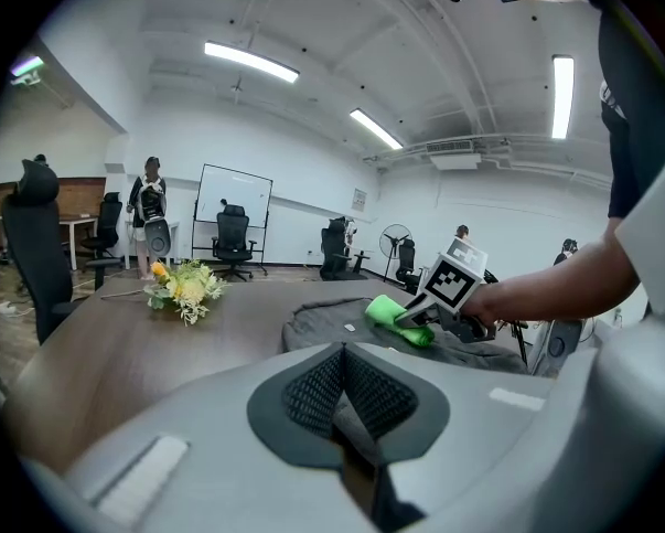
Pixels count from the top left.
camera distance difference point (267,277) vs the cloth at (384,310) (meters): 2.423
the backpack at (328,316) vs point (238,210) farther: point (238,210)
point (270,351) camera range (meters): 0.275
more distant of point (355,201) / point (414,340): point (355,201)
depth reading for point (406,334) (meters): 0.301
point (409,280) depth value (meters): 2.729
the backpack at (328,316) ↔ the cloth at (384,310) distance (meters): 0.124
